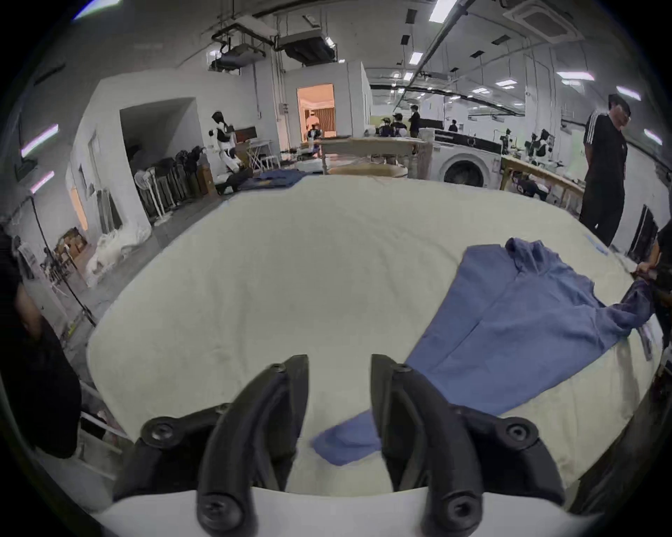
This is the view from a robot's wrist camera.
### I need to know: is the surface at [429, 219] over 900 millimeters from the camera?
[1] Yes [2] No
2

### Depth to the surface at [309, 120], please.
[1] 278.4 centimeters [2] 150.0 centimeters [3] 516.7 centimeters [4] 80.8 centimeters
3

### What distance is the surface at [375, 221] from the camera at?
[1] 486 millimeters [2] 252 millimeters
1

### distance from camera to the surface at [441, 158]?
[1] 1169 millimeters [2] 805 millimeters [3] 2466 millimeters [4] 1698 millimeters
1

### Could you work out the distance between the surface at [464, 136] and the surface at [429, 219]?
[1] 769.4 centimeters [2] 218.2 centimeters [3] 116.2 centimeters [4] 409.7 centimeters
3

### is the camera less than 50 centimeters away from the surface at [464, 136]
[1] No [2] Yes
1

